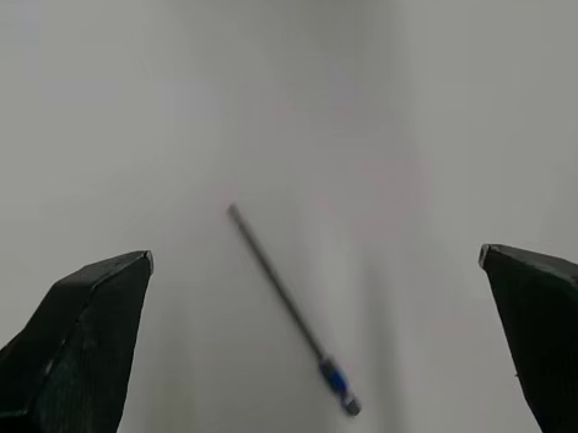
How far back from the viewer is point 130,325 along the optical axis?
87mm

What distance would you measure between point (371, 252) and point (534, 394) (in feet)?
0.40

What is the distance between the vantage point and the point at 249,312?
0.615 feet

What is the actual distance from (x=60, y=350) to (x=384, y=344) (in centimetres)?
16.0

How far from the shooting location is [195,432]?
174 millimetres

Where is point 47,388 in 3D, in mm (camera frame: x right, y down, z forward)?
(-29, 21, 57)

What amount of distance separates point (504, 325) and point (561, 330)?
0.067 feet

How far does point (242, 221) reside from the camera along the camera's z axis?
0.624ft

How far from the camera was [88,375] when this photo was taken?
0.224 ft

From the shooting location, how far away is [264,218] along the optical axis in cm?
19.3

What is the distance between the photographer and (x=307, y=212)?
0.20 meters

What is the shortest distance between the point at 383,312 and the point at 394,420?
0.04 m

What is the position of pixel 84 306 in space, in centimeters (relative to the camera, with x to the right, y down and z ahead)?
(-2.9, 1.3, 6.8)

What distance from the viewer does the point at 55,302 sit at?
0.230 ft

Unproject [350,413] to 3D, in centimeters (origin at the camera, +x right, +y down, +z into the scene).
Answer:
(2.5, 8.0, 19.5)

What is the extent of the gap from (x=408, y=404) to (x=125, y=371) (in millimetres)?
148

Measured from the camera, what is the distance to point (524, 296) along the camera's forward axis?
86mm

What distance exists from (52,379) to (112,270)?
0.03 m
